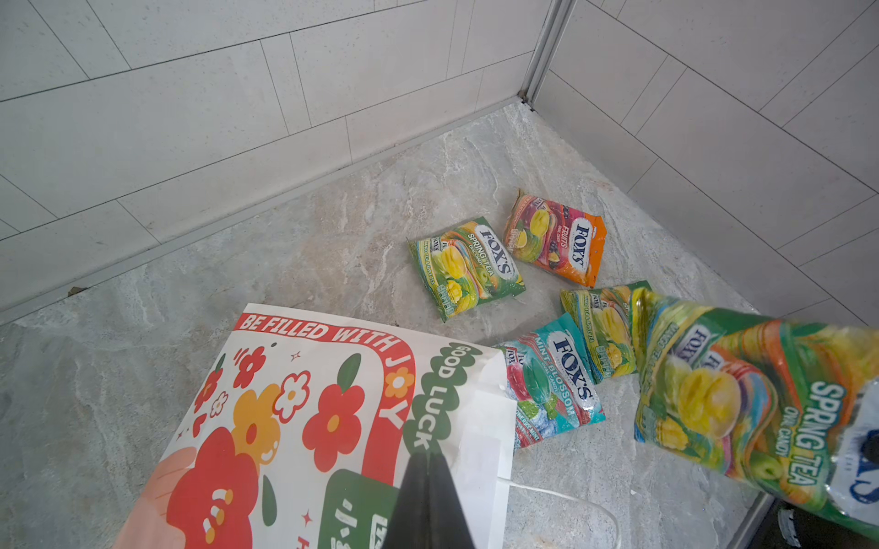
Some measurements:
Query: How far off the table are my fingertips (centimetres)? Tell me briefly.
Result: The tips are 30.3 centimeters up.
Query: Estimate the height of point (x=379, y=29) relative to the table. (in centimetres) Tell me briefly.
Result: It's 17.2 centimeters up.
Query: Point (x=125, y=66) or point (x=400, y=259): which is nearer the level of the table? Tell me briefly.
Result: It's point (x=400, y=259).
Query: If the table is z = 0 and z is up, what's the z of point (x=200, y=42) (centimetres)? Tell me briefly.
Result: Its height is 20.0 centimeters.
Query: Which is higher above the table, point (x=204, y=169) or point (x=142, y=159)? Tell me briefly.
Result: Point (x=142, y=159) is higher.
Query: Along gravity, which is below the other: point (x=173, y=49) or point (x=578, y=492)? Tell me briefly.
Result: Point (x=578, y=492) is lower.
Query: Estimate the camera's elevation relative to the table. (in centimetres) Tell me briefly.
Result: It's 40.9 centimeters up.
